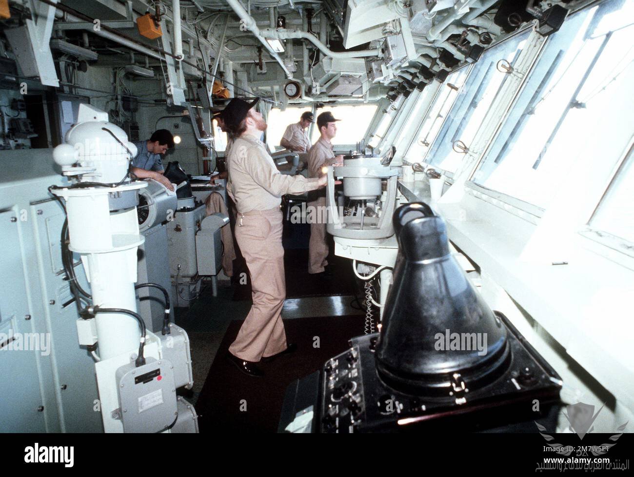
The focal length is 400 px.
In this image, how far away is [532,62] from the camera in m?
2.17

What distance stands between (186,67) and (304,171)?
2.33 metres

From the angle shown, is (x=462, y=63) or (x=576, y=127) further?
(x=462, y=63)

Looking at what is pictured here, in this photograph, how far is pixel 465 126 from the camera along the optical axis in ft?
11.2

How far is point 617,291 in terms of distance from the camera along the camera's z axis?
3.10 ft

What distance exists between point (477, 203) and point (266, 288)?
1.49 meters

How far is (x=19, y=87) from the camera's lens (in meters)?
5.30

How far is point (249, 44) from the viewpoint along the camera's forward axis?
693 centimetres

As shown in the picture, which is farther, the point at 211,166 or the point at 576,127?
the point at 211,166

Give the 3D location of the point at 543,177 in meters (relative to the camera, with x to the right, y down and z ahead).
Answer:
(1.04, -0.28, 1.82)

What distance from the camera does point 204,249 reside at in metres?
3.92

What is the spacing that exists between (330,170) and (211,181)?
288cm

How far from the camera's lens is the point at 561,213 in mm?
1191

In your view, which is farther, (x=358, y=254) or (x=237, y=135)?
(x=237, y=135)

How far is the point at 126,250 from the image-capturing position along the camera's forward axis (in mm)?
1521

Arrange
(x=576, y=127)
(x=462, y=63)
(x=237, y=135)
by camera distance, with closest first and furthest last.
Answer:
1. (x=576, y=127)
2. (x=237, y=135)
3. (x=462, y=63)

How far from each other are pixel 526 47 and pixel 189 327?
3.33 metres

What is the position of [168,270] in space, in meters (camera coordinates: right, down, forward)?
(-1.24, 0.27, 3.31)

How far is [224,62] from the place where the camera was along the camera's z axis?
6.78 m

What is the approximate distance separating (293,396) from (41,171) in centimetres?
144

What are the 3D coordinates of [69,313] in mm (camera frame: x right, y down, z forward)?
(-1084, 331, 1735)

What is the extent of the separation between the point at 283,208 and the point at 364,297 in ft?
9.09

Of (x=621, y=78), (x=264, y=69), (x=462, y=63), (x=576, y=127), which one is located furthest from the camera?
(x=264, y=69)
